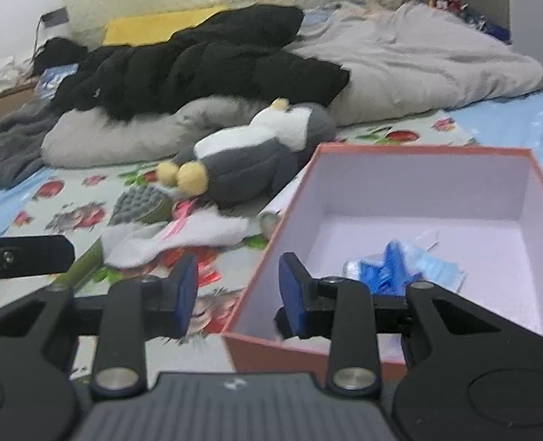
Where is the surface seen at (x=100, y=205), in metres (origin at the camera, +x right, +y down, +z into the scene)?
(-0.327, -0.024, 0.732)

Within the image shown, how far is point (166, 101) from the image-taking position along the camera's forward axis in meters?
0.89

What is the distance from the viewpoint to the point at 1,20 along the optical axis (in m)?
1.68

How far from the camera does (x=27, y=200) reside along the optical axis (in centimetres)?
78.4

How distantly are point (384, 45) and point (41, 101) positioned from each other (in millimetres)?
1157

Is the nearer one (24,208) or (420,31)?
(24,208)

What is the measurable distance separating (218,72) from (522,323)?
725mm

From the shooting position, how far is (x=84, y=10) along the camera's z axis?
1834 millimetres

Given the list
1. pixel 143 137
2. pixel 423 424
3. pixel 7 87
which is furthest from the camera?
pixel 7 87

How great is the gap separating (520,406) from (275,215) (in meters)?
0.52

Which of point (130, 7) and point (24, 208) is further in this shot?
point (130, 7)

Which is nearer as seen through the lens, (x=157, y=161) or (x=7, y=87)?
(x=157, y=161)

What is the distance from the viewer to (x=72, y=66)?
5.708 feet

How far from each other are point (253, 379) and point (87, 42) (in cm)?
232.8

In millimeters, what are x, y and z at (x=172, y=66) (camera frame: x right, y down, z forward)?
(-232, -364, 892)

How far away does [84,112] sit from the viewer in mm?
1002

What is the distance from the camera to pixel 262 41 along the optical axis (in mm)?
1014

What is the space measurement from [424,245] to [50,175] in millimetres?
818

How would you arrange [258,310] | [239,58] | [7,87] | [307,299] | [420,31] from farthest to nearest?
1. [7,87]
2. [420,31]
3. [239,58]
4. [258,310]
5. [307,299]

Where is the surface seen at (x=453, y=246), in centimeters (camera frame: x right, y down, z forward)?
(25.0, 4.1, 52.0)

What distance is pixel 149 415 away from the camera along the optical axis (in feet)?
0.18

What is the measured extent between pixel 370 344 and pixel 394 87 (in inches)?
34.00

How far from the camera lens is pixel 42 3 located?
1.82 m
